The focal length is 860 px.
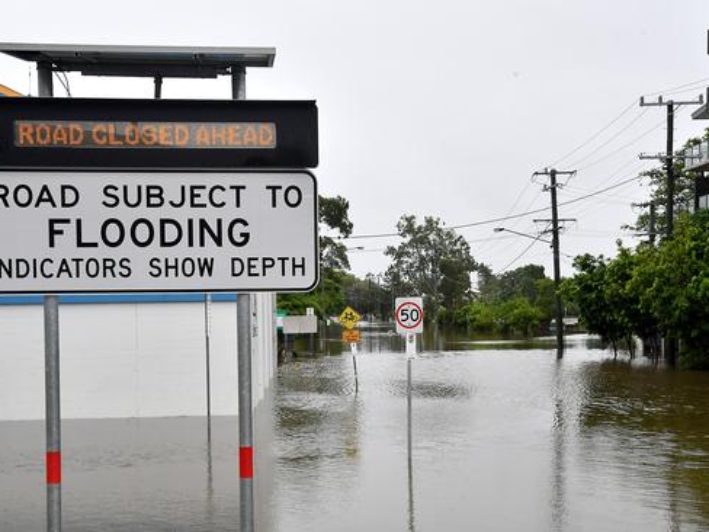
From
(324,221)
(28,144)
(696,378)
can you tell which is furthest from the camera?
(324,221)

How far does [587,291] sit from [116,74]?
40.3 m

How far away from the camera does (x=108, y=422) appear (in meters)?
18.4

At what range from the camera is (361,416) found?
63.6 feet

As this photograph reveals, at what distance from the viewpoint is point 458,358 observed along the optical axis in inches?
1649

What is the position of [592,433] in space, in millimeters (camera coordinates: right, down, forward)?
(4605, 3253, 16594)

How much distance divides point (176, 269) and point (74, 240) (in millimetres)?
444

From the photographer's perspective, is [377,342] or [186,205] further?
[377,342]

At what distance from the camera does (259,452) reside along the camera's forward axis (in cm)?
1453

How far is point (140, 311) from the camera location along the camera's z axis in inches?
751

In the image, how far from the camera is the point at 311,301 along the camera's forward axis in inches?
2138

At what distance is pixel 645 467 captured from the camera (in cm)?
1295

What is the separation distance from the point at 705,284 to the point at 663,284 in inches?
122

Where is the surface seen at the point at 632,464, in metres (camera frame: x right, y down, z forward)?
(4.30, 3.06, 13.21)

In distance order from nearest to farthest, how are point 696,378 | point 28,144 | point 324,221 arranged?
point 28,144
point 696,378
point 324,221

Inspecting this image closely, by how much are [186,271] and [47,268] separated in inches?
22.9

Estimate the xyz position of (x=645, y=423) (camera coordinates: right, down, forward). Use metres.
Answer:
(6.16, 3.33, 18.08)

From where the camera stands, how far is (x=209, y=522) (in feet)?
32.0

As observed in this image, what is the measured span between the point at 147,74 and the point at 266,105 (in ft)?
2.65

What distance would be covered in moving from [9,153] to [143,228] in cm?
63

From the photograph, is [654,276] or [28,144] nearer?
[28,144]

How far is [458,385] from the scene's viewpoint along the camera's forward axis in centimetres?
2703
